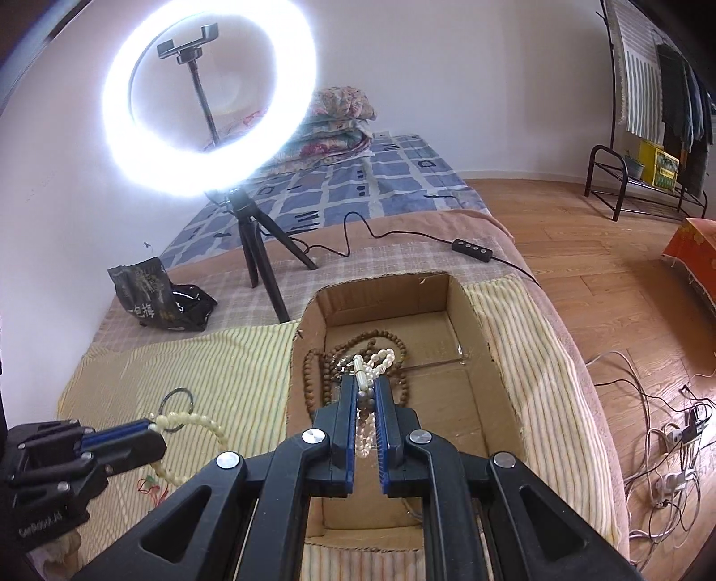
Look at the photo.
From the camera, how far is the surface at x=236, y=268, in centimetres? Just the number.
51.8

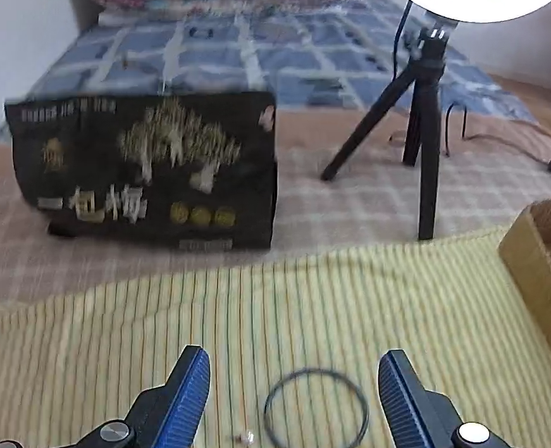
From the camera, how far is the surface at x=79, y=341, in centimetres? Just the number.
26.8

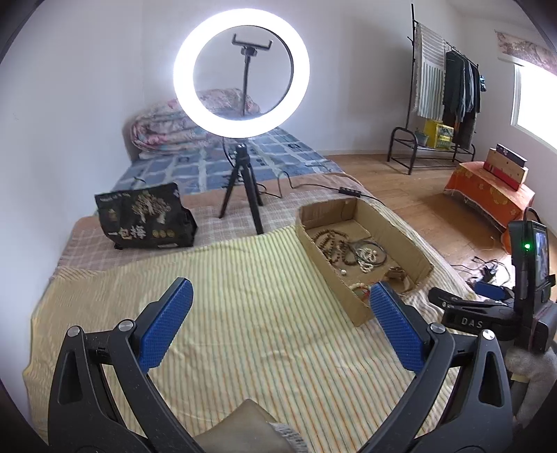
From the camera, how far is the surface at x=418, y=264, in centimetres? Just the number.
33.0

